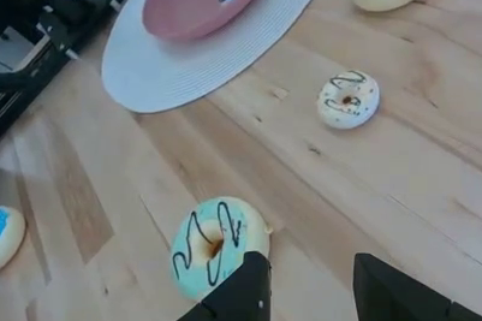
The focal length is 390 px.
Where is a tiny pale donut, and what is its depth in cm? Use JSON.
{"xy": [224, 232], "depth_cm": 28.6}
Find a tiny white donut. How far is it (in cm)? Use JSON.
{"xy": [350, 95], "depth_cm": 29.8}
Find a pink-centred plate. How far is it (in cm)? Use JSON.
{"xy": [190, 7], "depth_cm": 49.4}
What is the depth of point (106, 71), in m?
0.548
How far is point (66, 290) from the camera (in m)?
0.392
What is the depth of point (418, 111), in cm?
28.3
